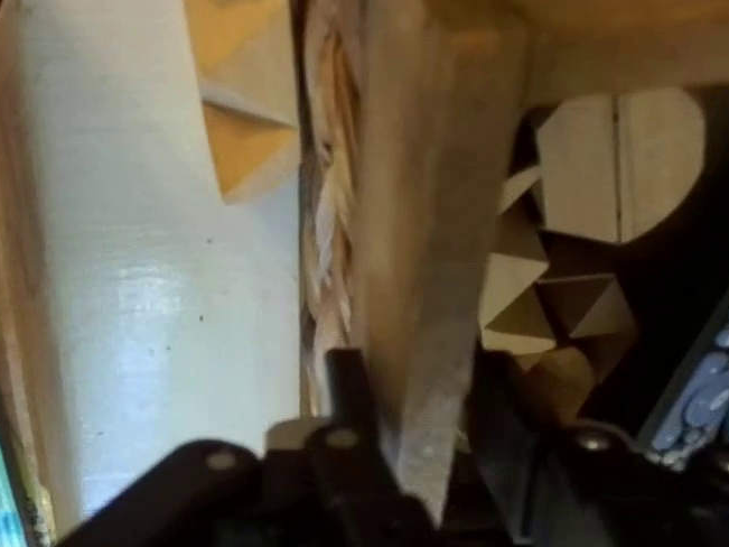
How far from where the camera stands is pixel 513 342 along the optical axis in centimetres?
25.7

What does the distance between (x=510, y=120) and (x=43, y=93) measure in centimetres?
14.5

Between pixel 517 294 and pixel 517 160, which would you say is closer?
pixel 517 160

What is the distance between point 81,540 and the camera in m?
0.10

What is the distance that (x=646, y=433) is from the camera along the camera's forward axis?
267 mm

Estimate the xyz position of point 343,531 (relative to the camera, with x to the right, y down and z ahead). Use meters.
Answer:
(-0.003, 0.031, 0.097)

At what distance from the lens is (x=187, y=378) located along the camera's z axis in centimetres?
28.8

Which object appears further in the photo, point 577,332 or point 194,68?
point 577,332

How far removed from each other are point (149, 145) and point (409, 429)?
12.4 centimetres

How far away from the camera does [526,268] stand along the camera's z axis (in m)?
0.24

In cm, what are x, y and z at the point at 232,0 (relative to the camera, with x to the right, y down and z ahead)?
(-3.1, -6.4, 19.3)

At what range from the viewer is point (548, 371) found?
267 mm

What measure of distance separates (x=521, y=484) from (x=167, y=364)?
0.564 feet

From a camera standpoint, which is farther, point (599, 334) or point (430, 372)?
point (599, 334)

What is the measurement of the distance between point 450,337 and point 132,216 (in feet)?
0.45

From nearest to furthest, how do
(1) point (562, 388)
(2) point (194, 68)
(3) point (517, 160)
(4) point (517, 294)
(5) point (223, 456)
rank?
(5) point (223, 456) < (2) point (194, 68) < (3) point (517, 160) < (4) point (517, 294) < (1) point (562, 388)

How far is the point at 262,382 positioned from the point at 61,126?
0.405ft

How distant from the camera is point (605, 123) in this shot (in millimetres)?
224

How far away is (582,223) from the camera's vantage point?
0.24m

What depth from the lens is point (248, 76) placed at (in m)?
0.20

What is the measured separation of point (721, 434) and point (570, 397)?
59 mm

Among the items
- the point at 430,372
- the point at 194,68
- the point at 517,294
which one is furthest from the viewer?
the point at 517,294

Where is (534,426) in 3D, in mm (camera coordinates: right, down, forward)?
(27, 25, 137)
